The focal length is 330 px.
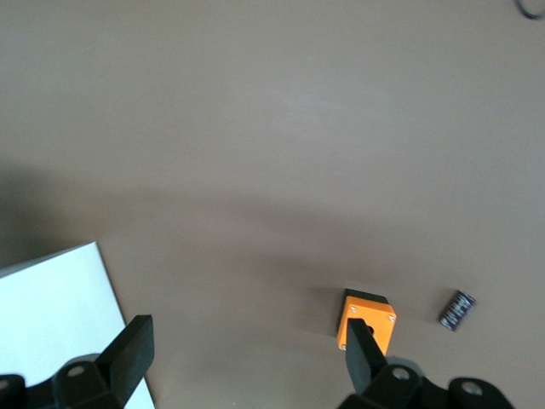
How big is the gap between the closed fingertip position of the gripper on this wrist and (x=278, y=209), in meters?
0.393

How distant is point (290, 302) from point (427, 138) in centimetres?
35.2

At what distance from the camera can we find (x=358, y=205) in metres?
0.539

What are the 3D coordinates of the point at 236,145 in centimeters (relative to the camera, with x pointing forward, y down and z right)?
(54.3, -10.0, -6.3)

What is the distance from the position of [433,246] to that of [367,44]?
1.103ft

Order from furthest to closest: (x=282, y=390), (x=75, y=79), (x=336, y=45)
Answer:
(x=282, y=390) → (x=75, y=79) → (x=336, y=45)

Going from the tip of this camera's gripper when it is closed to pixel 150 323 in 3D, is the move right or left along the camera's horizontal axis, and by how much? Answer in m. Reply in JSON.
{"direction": "left", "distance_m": 0.046}

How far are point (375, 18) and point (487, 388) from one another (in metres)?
0.528

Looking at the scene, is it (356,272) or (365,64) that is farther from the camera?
(356,272)

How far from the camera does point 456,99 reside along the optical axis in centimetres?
49.9

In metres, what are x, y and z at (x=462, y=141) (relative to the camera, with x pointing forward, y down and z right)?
(0.507, -0.099, 0.292)

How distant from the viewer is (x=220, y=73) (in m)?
0.528

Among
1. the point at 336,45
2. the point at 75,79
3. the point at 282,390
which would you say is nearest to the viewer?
the point at 336,45

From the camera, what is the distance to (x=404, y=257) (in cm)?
54.5

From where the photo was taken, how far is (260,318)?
1.927 feet

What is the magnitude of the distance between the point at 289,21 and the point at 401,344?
56.5 cm

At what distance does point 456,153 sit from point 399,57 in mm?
173

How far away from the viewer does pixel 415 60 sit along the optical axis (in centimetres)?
49.6

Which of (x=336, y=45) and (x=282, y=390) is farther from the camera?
(x=282, y=390)

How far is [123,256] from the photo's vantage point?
23.46 inches

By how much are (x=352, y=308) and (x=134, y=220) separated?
399mm

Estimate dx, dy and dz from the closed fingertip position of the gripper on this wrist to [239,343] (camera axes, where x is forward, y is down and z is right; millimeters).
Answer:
(436, 192, -53)

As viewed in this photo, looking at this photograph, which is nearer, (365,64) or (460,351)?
(365,64)

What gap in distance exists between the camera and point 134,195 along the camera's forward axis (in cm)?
57.5

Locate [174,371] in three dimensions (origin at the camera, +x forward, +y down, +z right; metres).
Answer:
(0.624, 0.317, -0.192)

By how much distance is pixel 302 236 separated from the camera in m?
0.556

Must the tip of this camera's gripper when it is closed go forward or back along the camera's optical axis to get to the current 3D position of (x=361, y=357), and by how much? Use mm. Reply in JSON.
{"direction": "back", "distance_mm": 43}
